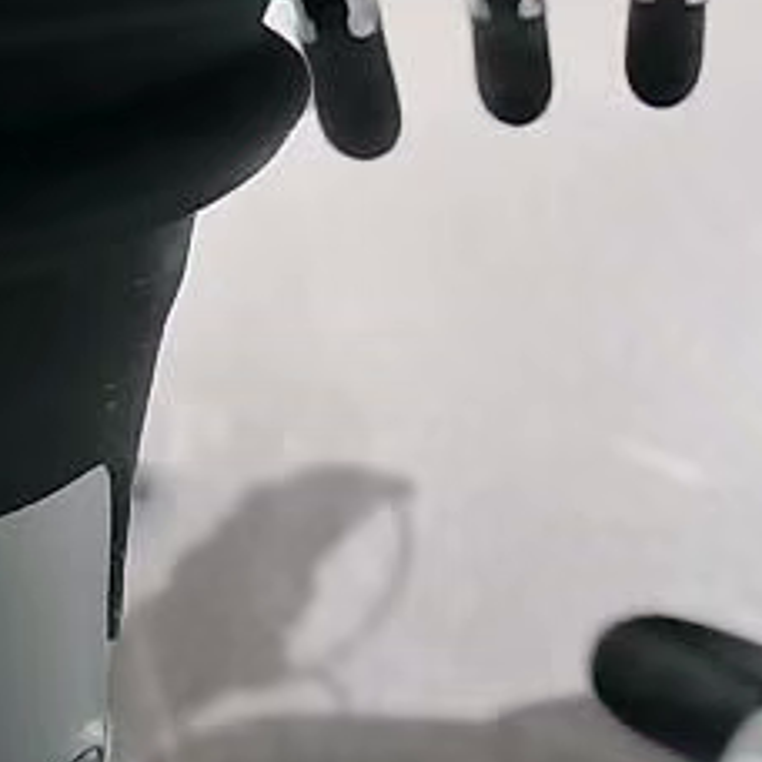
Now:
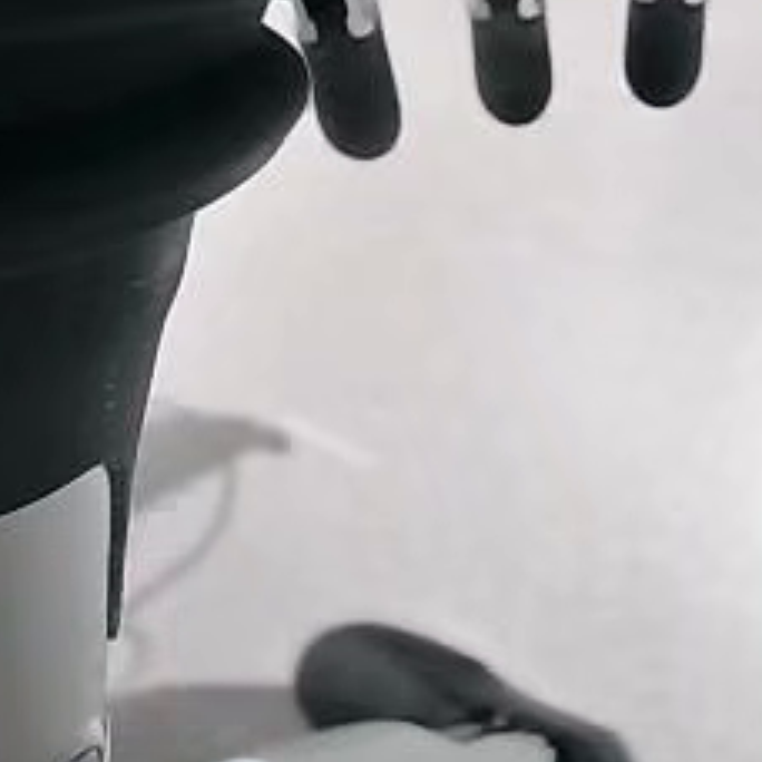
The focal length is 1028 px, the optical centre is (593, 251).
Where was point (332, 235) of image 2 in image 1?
[576, 245]
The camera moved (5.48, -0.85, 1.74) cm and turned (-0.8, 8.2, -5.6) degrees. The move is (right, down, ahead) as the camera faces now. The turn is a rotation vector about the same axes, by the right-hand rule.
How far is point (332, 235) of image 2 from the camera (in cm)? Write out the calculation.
Same point in image 1: (576, 245)
Lens distortion: small
With the camera's turn undone = (576, 245) rotated by (0.8, -8.2, 5.6) degrees = (429, 222)
Disparity in x = 429 - 332 = 97 px
Pixels from centre = 429 - 593 = -164 px
Depth = (focal length × move right - pixels from centre × move ahead) / disparity = (1028 × 5.48 - (-164) × 1.74) / 97 = (5633.44 - (-285.36)) / 97 = 5918.8 / 97 = 61.0 cm
